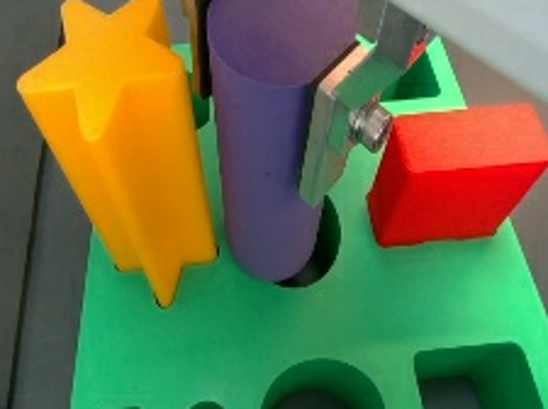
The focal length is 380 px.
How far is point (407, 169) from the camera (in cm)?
16.0
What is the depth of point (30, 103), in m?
0.121
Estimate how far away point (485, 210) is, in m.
0.182
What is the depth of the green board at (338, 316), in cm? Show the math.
Physical size ≈ 22.7 cm
Opposite edges: (84, 316), (544, 316)
Size in the image = 544 − 84 = 460 px
Distance = focal length × physical size ÷ size in the image = 380 × 22.7 ÷ 460 = 18.8 cm
